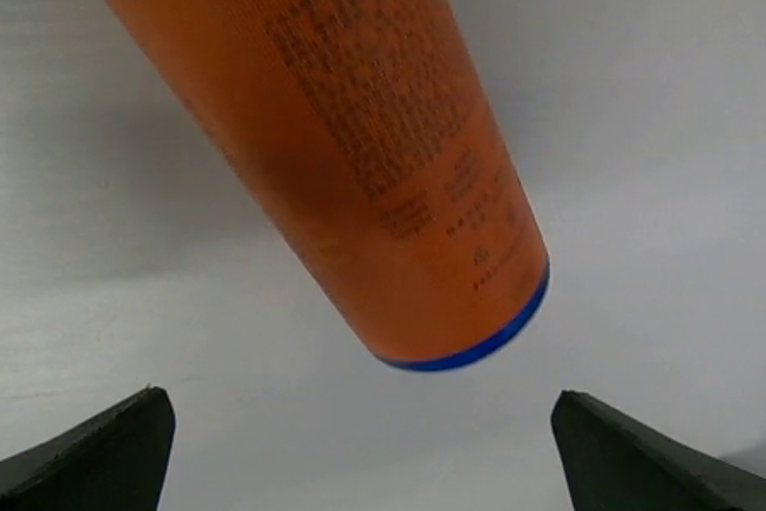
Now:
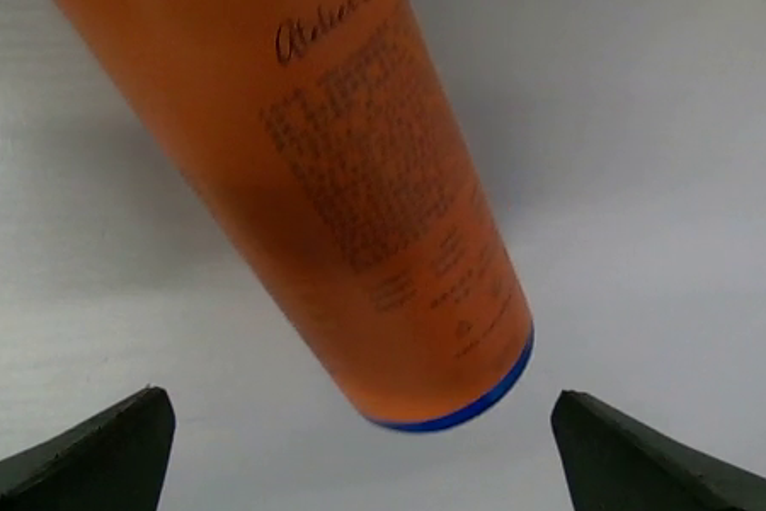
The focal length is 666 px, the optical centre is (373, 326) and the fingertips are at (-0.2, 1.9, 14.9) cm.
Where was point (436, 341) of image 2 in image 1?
[451, 270]
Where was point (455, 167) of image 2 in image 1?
[466, 87]
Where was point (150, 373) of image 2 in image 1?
[153, 353]
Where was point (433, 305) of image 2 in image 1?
[448, 231]
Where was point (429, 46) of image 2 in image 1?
out of view
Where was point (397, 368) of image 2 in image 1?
[413, 302]
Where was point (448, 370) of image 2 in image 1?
[464, 301]
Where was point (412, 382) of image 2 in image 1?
[427, 315]
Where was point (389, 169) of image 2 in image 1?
[401, 85]
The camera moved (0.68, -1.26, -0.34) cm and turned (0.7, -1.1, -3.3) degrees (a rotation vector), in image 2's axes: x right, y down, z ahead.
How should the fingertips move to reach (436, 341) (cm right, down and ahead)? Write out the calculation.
Same point in image 1: (451, 270)
Lens distortion: small
With the camera's turn undone = (451, 270) rotated by (-0.7, 1.1, 3.3) degrees = (467, 283)
Parallax in y = 283 - 341 = -58 px
Pixels from centre = 283 - 326 = -43 px
Depth = (focal length * move down - pixels from centre * move ahead) / parallax = (666 * (-1.26) - (-43) * (-0.34)) / (-58) = (-839.16 - 14.62) / (-58) = -853.78 / (-58) = 14.7 cm
Right of the camera = (x - centre x) * depth / focal length = (436 - 373) * 14.7 / 666 = 1.4 cm
Down from the camera = (y - centre y) * depth / focal length = (341 - 326) * 14.7 / 666 = 0.3 cm
Offset = (right, down, depth) - fingertips = (1.4, 0.3, 14.7) - (-0.2, 1.9, 14.9) = (1.6, -1.6, -0.2) cm
Is that point where the fingertips would close? maybe
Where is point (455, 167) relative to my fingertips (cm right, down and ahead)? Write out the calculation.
Same point in image 1: (466, 87)
Lens distortion: small
With the camera's turn undone = (466, 87) rotated by (-0.7, 1.1, 3.3) degrees = (492, 102)
Parallax in y = 102 - 167 = -65 px
Pixels from centre = 102 - 326 = -224 px
Depth = (focal length * move down - pixels from centre * move ahead) / parallax = (666 * (-1.26) - (-224) * (-0.34)) / (-65) = (-839.16 - 76.16) / (-65) = -915.32 / (-65) = 14.1 cm
Right of the camera = (x - centre x) * depth / focal length = (455 - 373) * 14.1 / 666 = 1.7 cm
Down from the camera = (y - centre y) * depth / focal length = (167 - 326) * 14.1 / 666 = -3.4 cm
Offset = (right, down, depth) - fingertips = (1.7, -3.4, 14.1) - (-0.2, 1.9, 14.9) = (1.9, -5.3, -0.8) cm
Is that point where the fingertips would close? no
